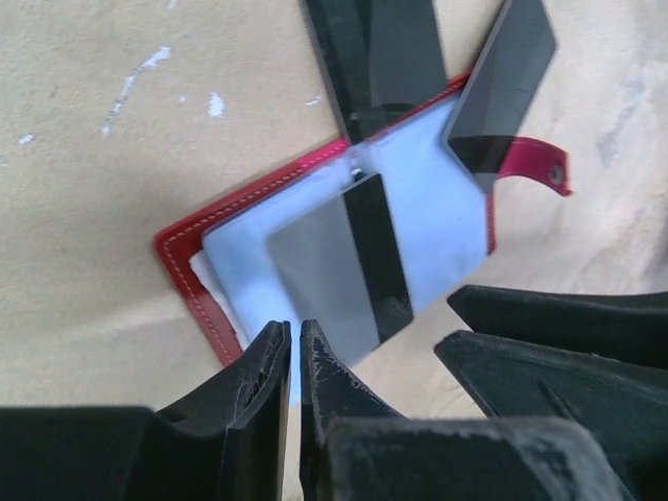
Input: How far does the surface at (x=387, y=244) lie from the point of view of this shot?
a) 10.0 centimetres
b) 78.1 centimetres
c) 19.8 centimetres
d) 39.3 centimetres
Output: c) 19.8 centimetres
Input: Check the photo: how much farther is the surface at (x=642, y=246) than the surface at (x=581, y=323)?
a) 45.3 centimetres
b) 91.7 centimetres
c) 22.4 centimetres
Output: c) 22.4 centimetres
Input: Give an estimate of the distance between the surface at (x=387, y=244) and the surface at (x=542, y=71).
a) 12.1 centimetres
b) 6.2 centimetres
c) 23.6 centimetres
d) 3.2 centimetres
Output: a) 12.1 centimetres
